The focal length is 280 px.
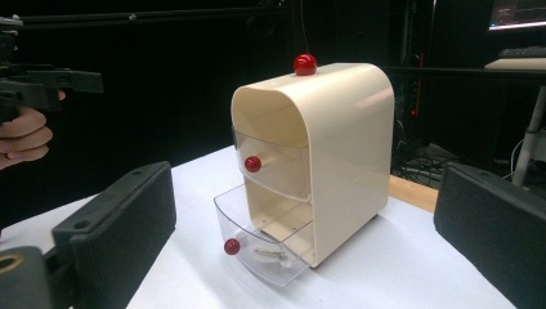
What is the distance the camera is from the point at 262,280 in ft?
1.070

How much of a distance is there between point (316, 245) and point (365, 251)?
88 millimetres

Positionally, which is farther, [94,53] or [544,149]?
[544,149]

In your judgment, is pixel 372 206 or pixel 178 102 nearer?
pixel 372 206

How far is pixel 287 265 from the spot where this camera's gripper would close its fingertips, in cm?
19.8

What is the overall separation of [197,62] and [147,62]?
222 millimetres

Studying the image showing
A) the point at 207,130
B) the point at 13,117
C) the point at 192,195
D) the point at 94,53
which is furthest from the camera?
the point at 207,130

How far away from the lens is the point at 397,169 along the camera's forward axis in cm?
190.6

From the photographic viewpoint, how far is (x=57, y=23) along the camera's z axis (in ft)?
3.042

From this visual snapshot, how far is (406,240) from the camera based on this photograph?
1.180 ft

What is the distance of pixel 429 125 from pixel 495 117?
0.461 m

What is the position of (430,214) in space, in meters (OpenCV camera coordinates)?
(0.228, 0.087, 0.403)

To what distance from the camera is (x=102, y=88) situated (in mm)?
363

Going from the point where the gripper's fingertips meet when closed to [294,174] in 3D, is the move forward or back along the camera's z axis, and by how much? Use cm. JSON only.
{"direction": "forward", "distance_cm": 16.4}

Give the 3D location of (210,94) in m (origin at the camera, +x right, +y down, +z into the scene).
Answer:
(-0.303, -0.291, 1.365)

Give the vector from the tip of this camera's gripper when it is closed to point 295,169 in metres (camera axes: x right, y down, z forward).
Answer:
(0.013, 0.008, 0.159)

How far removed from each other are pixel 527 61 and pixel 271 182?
4.043 feet

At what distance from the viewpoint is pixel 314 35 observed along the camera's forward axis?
144.0 cm

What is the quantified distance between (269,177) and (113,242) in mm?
240

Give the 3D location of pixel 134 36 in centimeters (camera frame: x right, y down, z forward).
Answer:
(-55.0, -46.8, 110.7)

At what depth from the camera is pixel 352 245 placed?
361 millimetres

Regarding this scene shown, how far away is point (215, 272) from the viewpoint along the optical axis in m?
0.344

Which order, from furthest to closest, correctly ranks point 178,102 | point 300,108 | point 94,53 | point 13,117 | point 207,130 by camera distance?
1. point 207,130
2. point 178,102
3. point 94,53
4. point 13,117
5. point 300,108

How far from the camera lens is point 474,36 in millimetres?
1507

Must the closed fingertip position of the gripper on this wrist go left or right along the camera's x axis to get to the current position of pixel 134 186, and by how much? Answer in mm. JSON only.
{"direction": "left", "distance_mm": 47}

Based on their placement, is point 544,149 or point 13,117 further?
point 544,149

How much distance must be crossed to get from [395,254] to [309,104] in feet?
0.727
